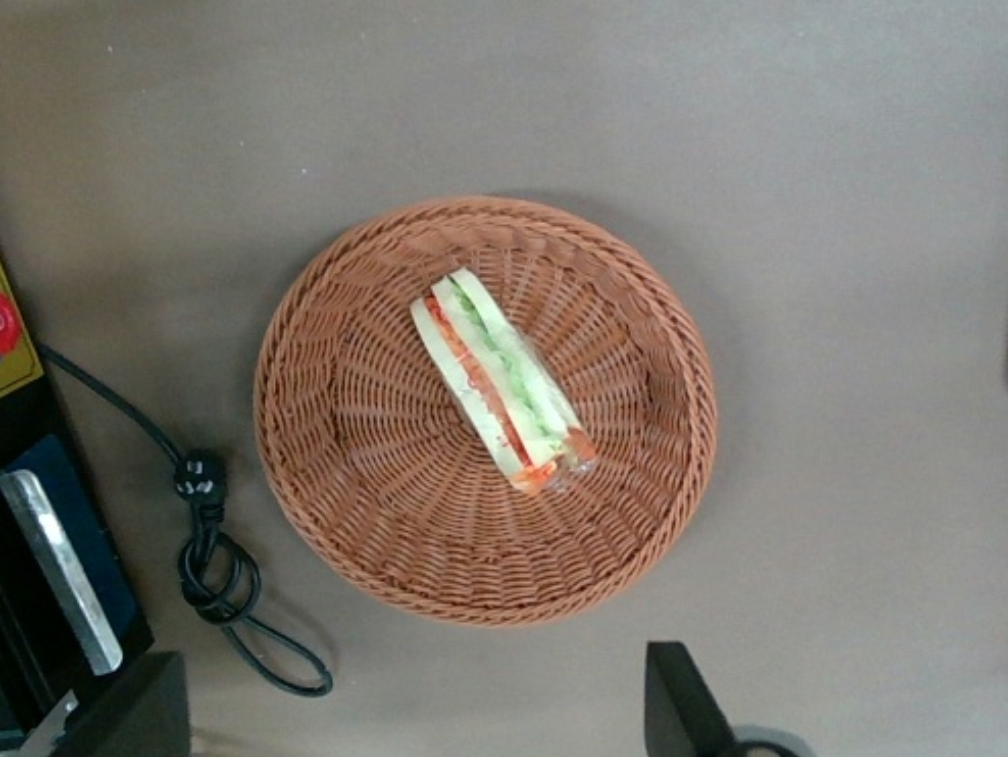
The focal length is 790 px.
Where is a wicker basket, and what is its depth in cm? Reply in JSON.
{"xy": [382, 474], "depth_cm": 56.1}
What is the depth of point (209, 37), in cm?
47.8
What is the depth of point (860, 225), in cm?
49.8
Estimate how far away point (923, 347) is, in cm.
52.3
